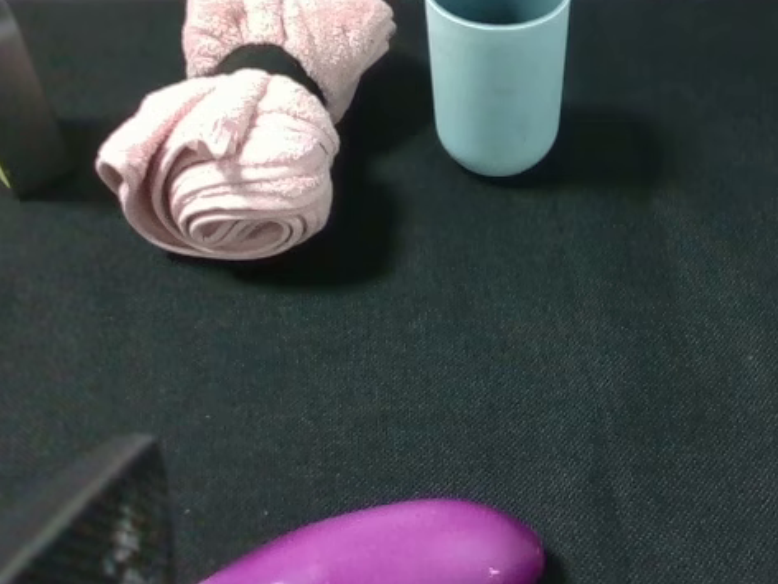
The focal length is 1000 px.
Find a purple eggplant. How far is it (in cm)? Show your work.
Pixel: (365, 571)
Edge pixels: (224, 567), (543, 567)
Apparent span = 543 - 224 = 319 px
True span ≈ 11.2 cm
Depth = focal length * true span / apparent span = 1000 * 11.2 / 319 = 35.1 cm
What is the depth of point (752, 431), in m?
0.436
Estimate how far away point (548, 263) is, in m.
0.497
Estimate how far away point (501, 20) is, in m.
0.532
